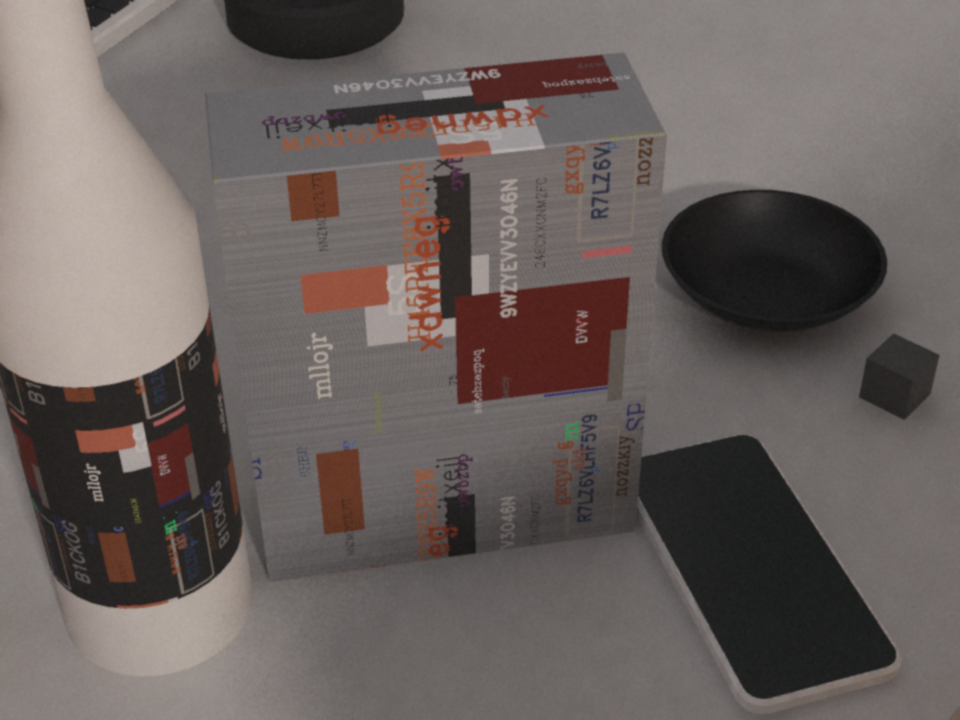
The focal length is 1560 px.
### depth from camera for point 471,57
Round it.
0.98 m

### Kindly provide the distance between the cube near 898,376 and the bowl near 773,259. Round it.
0.12 m

### Which is closer: the phone near 760,576, the bowl near 773,259?
the phone

### what depth is the cube near 898,376 at
Round it.
0.71 m

### Find how much deeper point 813,521 is than the box near 441,306 in this image. Round it.
0.09 m

### How far off is point 650,18 from whoever took this picture? Round it.
1.02 m

### the depth at point 434,366? Round it.
0.59 m

